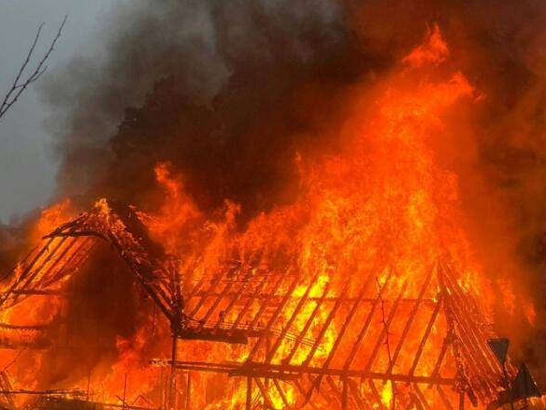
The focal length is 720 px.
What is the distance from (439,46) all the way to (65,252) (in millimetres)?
12670

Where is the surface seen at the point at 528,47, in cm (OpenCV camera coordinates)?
(798, -492, 2218)

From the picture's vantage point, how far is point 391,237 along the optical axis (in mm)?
19120

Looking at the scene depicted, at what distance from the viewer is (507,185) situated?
24047 mm

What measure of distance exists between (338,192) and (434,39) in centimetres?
563

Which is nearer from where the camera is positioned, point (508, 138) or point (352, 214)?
point (352, 214)

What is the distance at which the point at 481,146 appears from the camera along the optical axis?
2382 cm

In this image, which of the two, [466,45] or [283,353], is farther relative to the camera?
[466,45]

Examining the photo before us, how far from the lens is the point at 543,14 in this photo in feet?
68.5

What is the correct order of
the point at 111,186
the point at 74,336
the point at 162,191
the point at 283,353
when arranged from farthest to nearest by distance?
the point at 111,186 > the point at 162,191 > the point at 74,336 > the point at 283,353

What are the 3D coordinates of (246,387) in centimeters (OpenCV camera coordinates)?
(-66, 455, 1794)

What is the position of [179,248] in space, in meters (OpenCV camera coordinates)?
(-2.93, 1.36, 22.67)

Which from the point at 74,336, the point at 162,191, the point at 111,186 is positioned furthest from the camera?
the point at 111,186

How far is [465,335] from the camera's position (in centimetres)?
1641

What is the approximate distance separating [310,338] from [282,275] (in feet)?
8.38

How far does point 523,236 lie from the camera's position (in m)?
25.0

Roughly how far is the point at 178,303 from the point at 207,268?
3.31 metres

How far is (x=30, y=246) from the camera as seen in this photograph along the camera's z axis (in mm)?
24929

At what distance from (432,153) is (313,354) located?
719 cm

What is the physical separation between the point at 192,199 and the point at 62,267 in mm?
5097

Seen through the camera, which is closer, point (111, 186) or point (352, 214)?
point (352, 214)

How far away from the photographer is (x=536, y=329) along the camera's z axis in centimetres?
2791

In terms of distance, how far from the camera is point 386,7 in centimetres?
2205
